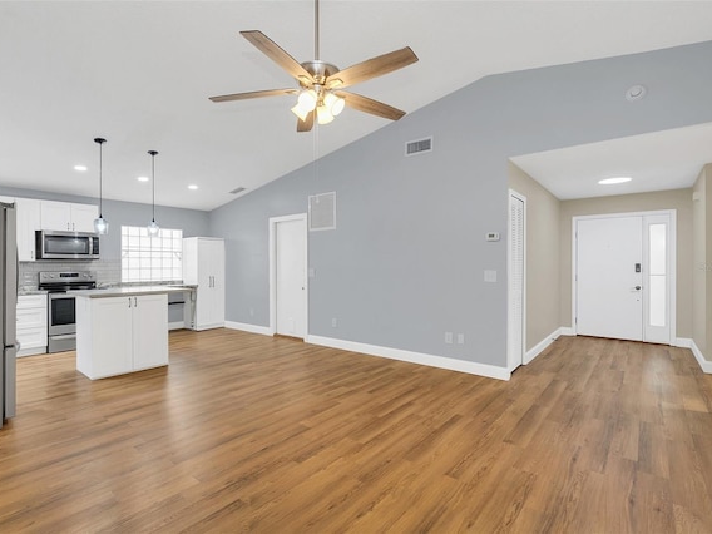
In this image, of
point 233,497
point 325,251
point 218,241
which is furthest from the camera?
point 218,241

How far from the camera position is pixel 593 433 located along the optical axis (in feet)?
9.54

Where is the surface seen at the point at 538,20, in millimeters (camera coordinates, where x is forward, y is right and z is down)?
(3168, 1566, -2126)

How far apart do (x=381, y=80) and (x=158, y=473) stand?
406 cm

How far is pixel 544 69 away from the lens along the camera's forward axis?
390 cm

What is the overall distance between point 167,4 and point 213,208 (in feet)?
18.7

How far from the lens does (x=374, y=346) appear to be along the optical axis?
526cm

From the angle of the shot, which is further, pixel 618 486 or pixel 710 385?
pixel 710 385

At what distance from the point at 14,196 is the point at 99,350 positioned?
3578mm

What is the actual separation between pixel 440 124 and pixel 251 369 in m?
3.95

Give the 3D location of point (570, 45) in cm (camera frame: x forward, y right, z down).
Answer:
(345, 201, -207)

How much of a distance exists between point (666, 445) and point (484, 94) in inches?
148

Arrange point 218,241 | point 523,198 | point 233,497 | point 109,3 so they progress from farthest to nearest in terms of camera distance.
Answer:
point 218,241
point 523,198
point 109,3
point 233,497

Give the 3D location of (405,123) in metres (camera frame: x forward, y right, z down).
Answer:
(4.93, 0.66, -1.96)

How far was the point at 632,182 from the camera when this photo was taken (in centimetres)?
524

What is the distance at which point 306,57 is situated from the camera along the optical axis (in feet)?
11.2

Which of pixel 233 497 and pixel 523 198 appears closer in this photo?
pixel 233 497

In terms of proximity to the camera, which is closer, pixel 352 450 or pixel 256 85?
pixel 352 450

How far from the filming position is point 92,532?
172cm

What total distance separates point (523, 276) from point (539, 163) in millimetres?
1396

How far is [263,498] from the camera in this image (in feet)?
6.62

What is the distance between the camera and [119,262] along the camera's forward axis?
680 cm

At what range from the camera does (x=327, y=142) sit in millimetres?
5370
